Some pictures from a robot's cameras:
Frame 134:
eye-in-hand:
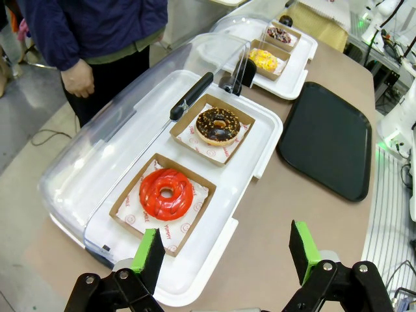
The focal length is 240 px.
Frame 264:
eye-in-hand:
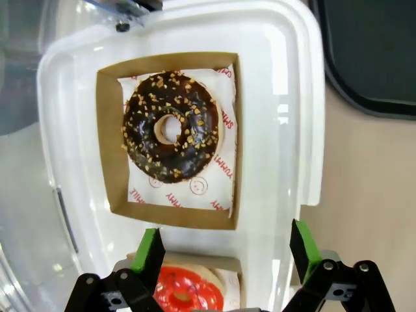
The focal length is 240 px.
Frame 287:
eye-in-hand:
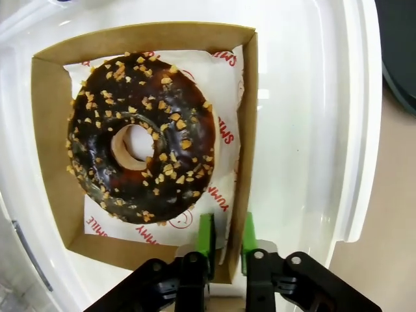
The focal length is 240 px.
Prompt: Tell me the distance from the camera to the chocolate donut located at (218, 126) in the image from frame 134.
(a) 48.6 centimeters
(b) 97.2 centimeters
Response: (a)

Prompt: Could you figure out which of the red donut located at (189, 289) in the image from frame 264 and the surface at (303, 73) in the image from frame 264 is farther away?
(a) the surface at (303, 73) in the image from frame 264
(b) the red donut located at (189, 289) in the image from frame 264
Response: (b)

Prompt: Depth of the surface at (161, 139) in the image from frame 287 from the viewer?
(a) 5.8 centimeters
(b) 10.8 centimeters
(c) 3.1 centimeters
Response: (b)

